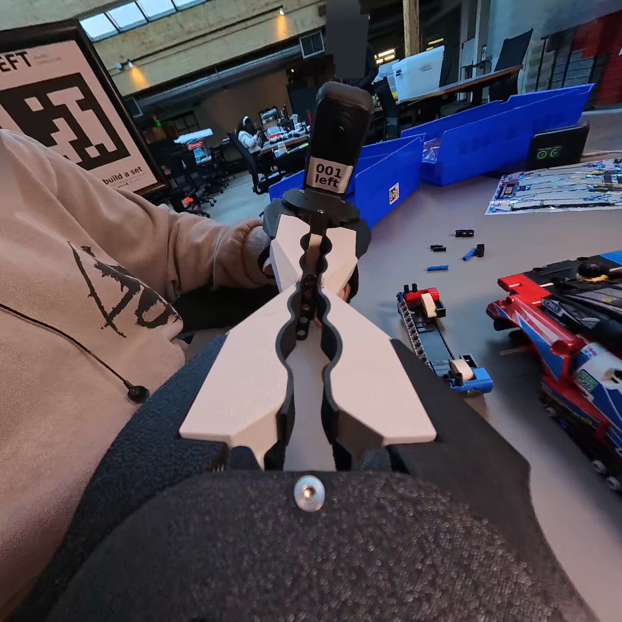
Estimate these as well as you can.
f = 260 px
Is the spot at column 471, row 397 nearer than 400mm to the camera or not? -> Yes
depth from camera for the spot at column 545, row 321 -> Around 167mm
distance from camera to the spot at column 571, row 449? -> Around 150mm
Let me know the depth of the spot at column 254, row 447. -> Around 68mm
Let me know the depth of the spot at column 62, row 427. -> Around 164mm
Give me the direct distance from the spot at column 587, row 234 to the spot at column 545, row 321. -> Around 235mm
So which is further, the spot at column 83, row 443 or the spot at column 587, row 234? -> The spot at column 587, row 234
